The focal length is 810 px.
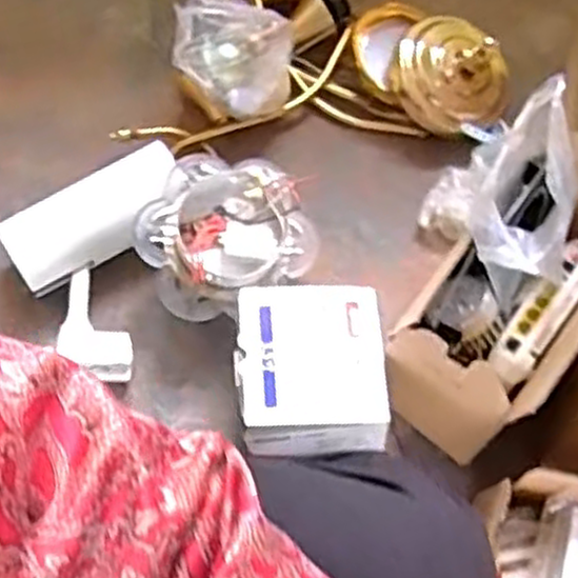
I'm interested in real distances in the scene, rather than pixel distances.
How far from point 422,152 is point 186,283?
0.310m

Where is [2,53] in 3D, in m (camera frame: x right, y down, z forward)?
(-0.339, -0.277, 0.950)

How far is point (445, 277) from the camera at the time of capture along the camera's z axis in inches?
24.72

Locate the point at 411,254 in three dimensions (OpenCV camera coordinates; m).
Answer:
(0.123, -0.035, 0.844)

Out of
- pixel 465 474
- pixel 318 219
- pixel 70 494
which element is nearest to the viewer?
pixel 70 494

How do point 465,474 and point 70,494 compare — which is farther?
point 465,474

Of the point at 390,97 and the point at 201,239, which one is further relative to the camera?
the point at 390,97

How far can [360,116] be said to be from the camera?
2.956 feet

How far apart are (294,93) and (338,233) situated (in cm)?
16.9

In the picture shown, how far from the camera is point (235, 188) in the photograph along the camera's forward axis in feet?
2.492

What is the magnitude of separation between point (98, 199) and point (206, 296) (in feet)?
0.466

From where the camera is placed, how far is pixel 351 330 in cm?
67.1

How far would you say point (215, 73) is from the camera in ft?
2.667

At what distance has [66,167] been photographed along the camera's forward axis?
2.879ft

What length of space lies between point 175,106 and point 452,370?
43.8 centimetres

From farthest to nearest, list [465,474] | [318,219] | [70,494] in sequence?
[318,219], [465,474], [70,494]

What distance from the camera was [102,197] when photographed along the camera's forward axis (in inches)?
30.20

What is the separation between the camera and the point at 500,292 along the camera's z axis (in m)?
0.654

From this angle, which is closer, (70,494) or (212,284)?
(70,494)

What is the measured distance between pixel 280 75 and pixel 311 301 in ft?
0.944

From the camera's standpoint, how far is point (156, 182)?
76.2 centimetres

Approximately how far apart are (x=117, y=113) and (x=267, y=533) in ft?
2.367

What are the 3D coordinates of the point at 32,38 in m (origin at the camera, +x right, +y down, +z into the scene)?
(-0.307, -0.298, 0.963)
